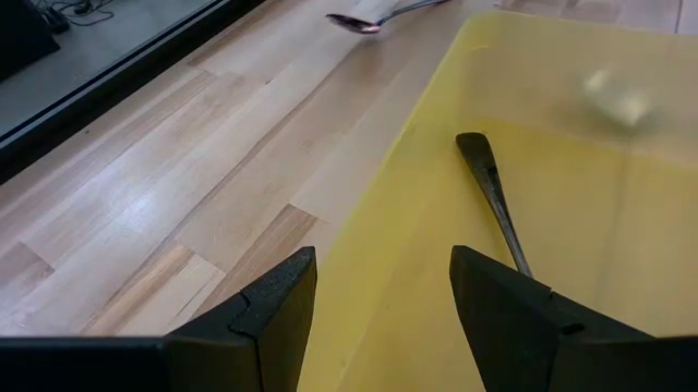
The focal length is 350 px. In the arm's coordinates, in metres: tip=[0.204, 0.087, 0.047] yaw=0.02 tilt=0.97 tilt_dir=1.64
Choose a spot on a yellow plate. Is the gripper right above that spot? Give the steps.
Yellow plate: pixel (600, 179)
Spot straight below the gripper: (385, 325)
Gap right in the image ≈ 0.130 m
Gap up in the image ≈ 0.080 m
Image right, in the arm's axes = (cos(yaw), sin(yaw)) = (cos(0.02), sin(0.02)) = (1.000, 0.020)
Image up, in the arm's axes = (-sin(yaw), cos(yaw)) = (-0.020, 1.000)
Move = gap right × image right + gap up × image up = 0.130 × (1.000, 0.020) + 0.080 × (-0.020, 1.000) = (0.128, 0.083) m
Goal = tip + move = (0.204, 0.087) + (0.128, 0.083) = (0.332, 0.170) m
Distance to move = √(0.128² + 0.083²) = 0.153 m
Lined up (within 0.02 m)? 0.153 ≥ 0.02, so no
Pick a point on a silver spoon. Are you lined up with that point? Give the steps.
Silver spoon: pixel (352, 23)
Spot straight below the gripper: (385, 325)
Gap right in the image ≈ -0.015 m
Gap up in the image ≈ 0.263 m
Image right, in the arm's axes = (cos(yaw), sin(yaw)) = (cos(0.02), sin(0.02)) = (1.000, 0.020)
Image up, in the arm's axes = (-sin(yaw), cos(yaw)) = (-0.020, 1.000)
Move = gap right × image right + gap up × image up = -0.015 × (1.000, 0.020) + 0.263 × (-0.020, 1.000) = (-0.020, 0.263) m
Goal = tip + move = (0.204, 0.087) + (-0.020, 0.263) = (0.184, 0.350) m
Distance to move = √((-0.020)² + 0.263²) = 0.264 m
Lined up (within 0.02 m)? 0.264 ≥ 0.02, so no
